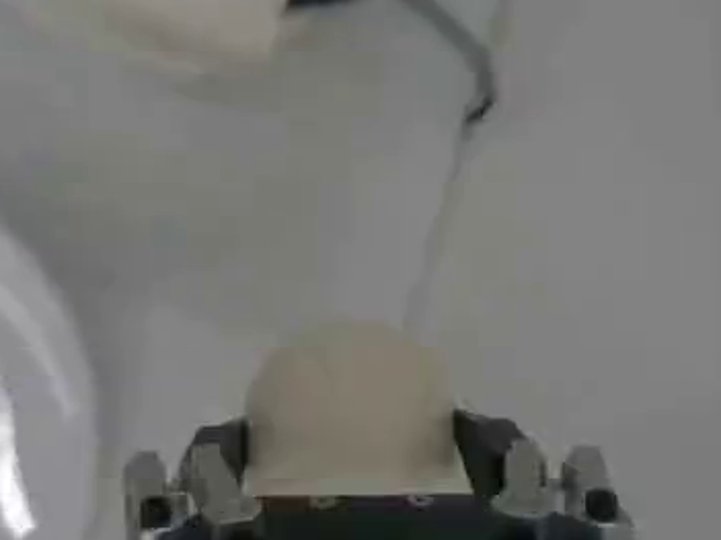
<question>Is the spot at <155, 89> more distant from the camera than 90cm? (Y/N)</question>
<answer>N</answer>
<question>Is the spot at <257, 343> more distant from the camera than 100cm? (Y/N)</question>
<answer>N</answer>
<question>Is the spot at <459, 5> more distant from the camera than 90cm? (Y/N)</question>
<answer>N</answer>
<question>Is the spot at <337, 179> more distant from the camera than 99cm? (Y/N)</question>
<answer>N</answer>
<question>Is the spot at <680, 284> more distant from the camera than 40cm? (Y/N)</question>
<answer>Y</answer>
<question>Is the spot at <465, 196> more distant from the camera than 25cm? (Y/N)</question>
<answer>Y</answer>
